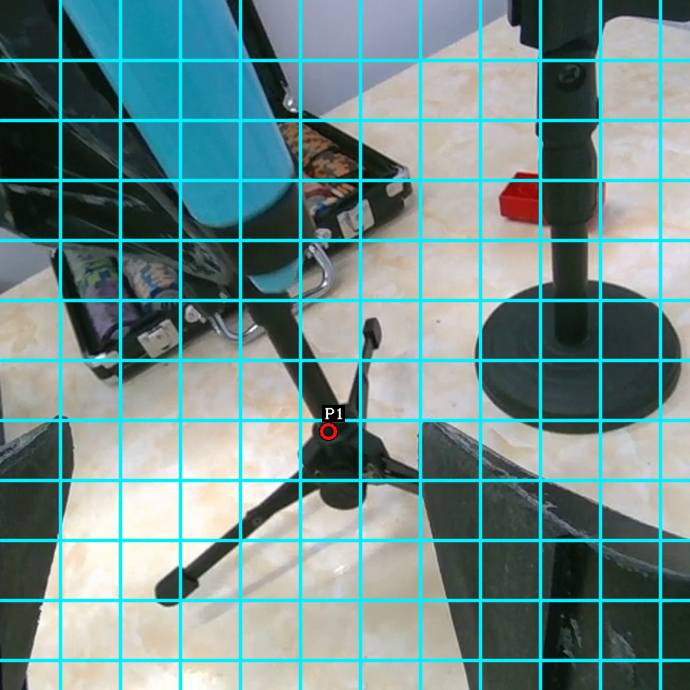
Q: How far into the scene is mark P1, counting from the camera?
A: Approximately 29.2 cm
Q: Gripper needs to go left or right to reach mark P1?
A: Right
